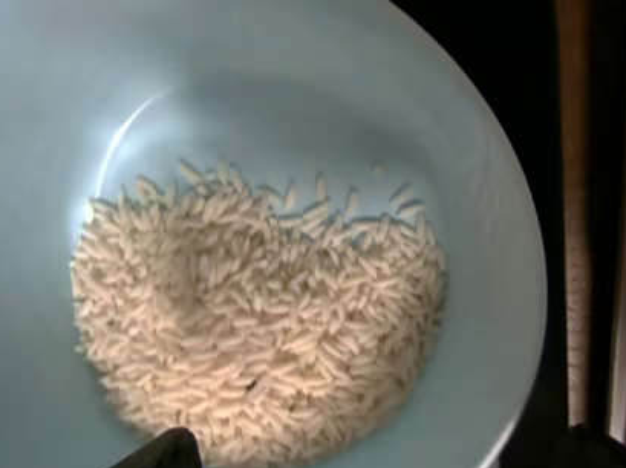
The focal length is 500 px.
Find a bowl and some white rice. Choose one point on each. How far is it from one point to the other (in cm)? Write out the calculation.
Bowl: pixel (55, 94), depth ≈ 9.9 cm
White rice: pixel (256, 315), depth ≈ 11.7 cm
Difference in the image plane ≈ 5.9 cm
Depth difference = 11.7 − 9.9 = 1.8 cm
Total distance = √(difference in the image plane² + depth difference²) = √(5.9² + 1.8²) = 6.2 cm
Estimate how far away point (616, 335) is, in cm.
13.6
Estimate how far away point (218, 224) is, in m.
0.12
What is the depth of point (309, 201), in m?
0.12
